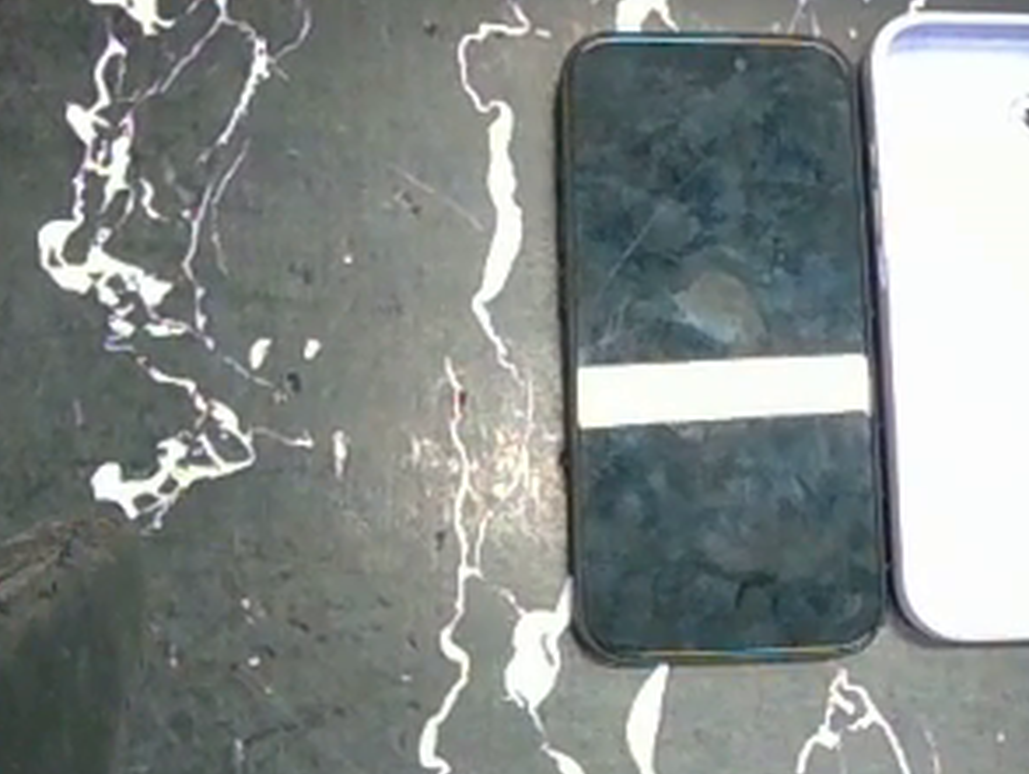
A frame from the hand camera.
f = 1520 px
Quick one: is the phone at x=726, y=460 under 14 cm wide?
yes

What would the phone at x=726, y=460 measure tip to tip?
It measures roughly 14.7 cm.

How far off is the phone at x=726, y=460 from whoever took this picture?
It's roughly 34.8 cm from the lens.

